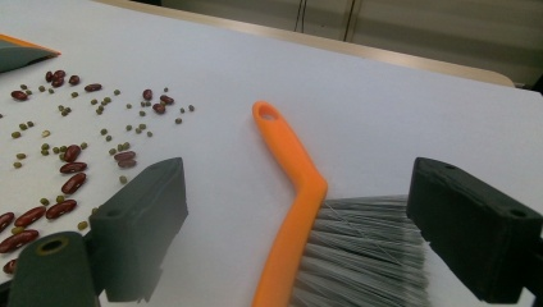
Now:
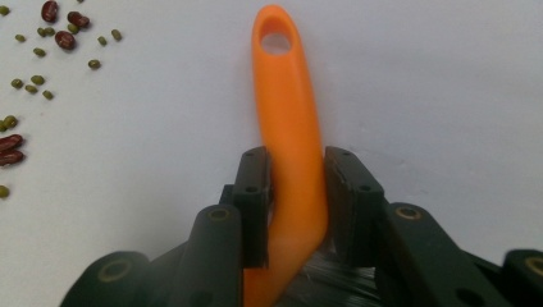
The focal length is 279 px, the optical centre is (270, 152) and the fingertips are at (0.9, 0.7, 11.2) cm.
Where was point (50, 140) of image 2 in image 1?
[152, 156]
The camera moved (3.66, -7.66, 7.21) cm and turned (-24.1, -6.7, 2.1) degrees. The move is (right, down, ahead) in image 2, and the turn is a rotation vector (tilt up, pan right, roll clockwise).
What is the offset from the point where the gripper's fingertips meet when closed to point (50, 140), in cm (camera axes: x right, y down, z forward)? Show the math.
In image 1: (152, 156)
Lens distortion: small
Without the rotation = (152, 156) rotated by (24.1, 6.7, -2.1) degrees = (179, 39)
Shift in x = 179 - 50 = 129 px
Pixels from centre = 179 - 270 = -91 px
Depth = (focal length · move right - pixels from centre · move ahead) / shift = (279 · 3.66 - (-91) · 7.21) / 129 = (1021.14 - (-656.11)) / 129 = 1677.25 / 129 = 13.0 cm
Right of the camera ≈ -10.4 cm
Down from the camera ≈ -0.6 cm
Offset = (right, down, depth) - fingertips = (-10.4, -0.6, 13.0) - (0.9, 0.7, 11.2) = (-11.3, -1.3, 1.8) cm
Between the fingers? no
